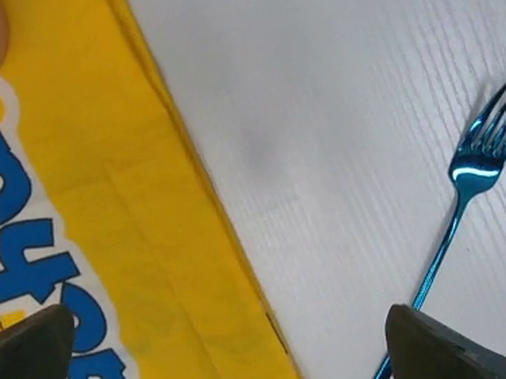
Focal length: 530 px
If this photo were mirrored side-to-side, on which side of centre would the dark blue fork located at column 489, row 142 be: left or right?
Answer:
left
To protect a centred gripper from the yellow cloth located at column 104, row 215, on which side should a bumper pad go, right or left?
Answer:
left
